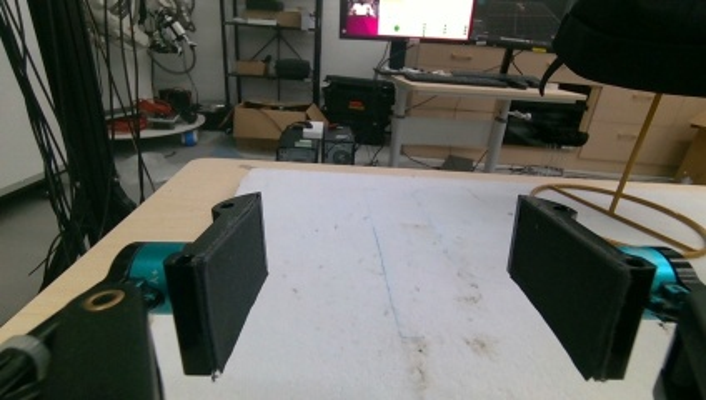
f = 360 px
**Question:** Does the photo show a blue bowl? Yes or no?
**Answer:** no

